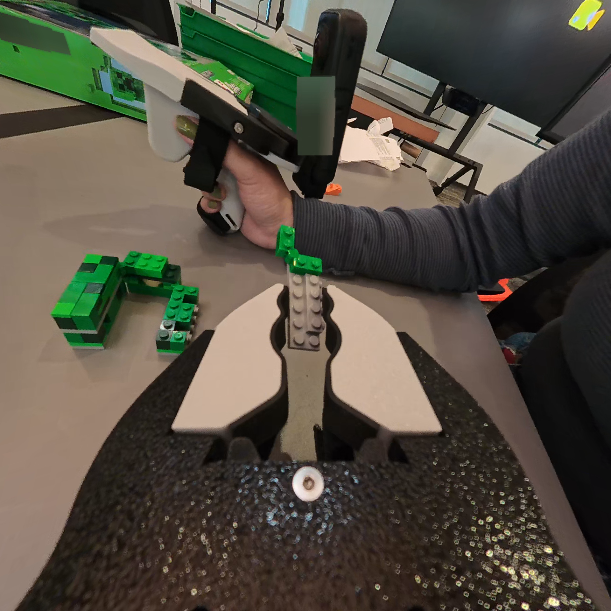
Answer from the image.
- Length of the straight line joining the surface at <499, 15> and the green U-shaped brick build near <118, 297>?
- approx 312.3 cm
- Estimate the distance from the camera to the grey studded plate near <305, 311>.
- The depth is 12.6 cm.
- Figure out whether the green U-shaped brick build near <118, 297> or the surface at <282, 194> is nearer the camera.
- The green U-shaped brick build near <118, 297> sits closer.
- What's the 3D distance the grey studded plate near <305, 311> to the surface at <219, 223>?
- That's roughly 16.9 cm.
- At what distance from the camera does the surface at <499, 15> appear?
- Approximately 187.4 cm.
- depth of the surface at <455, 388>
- I'd say 7.3 cm.
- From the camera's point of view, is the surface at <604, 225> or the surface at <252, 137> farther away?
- The surface at <604, 225> is the more distant one.
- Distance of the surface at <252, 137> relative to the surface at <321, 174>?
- It's about 7.9 cm.
